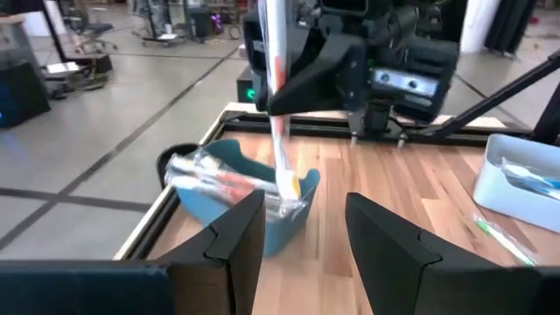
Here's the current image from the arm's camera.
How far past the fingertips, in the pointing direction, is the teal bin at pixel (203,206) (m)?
roughly 0.251 m
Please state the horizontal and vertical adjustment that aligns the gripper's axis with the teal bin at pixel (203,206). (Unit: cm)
left: 12.0 cm and down: 14.1 cm
